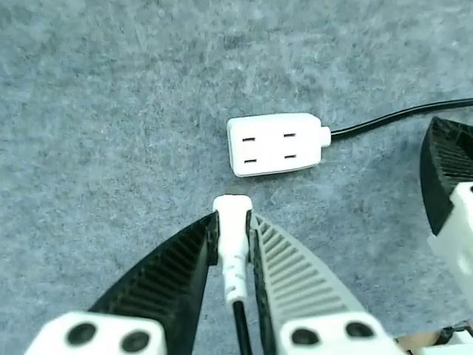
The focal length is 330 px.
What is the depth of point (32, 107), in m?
0.190
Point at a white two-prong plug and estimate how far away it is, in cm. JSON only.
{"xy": [231, 222], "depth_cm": 13.6}
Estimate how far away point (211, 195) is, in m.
0.211
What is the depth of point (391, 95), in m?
0.195
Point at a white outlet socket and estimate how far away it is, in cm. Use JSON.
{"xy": [275, 144], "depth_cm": 18.1}
